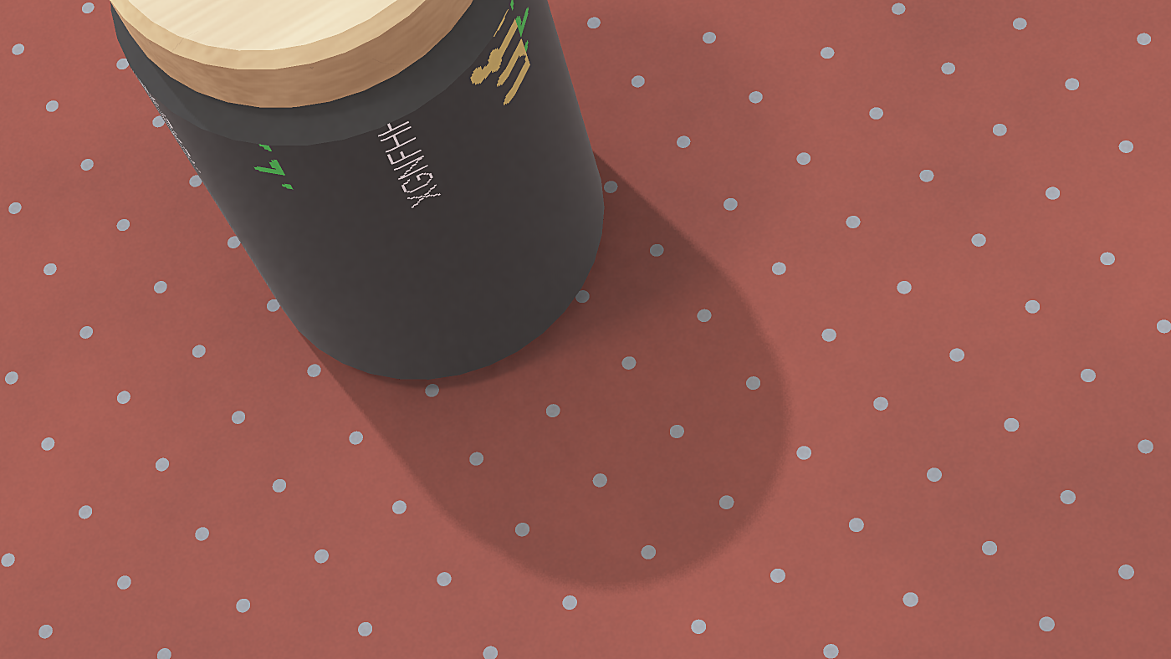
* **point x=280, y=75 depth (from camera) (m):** 0.338
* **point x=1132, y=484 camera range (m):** 0.411
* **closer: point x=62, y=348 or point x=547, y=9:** point x=547, y=9
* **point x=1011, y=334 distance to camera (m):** 0.426
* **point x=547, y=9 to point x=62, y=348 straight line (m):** 0.130
